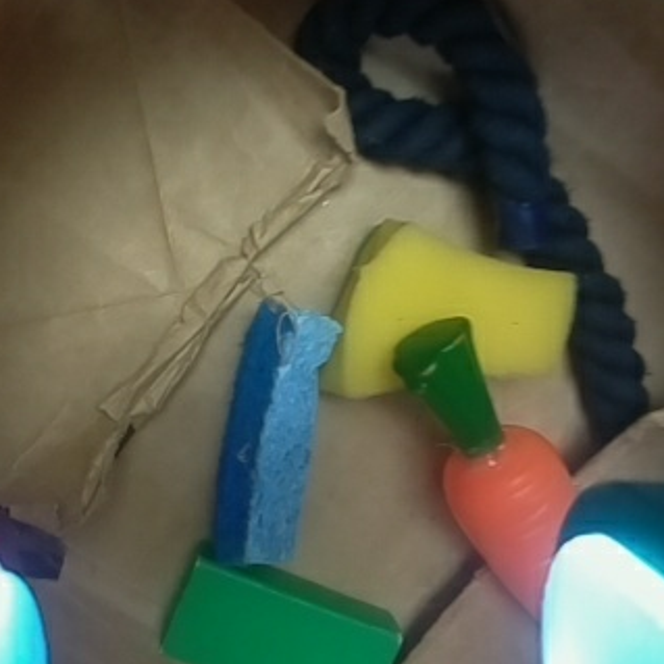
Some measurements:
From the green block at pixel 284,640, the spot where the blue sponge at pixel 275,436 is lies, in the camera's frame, 0.3 cm left, 5.8 cm up and 1.7 cm back.
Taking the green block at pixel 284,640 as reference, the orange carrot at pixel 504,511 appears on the right side in the photo.
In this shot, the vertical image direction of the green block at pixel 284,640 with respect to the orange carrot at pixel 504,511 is down.
